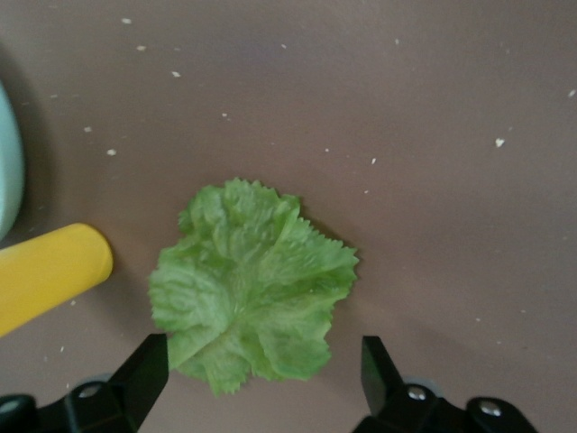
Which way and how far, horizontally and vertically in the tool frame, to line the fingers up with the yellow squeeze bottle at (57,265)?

13.3 centimetres to the left, 2.4 centimetres up

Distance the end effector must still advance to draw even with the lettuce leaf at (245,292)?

4.0 centimetres

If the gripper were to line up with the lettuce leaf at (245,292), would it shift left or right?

left

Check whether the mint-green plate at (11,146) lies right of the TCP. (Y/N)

N

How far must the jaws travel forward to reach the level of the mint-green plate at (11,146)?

7.6 centimetres

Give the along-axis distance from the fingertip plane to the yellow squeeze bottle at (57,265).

5.5 centimetres

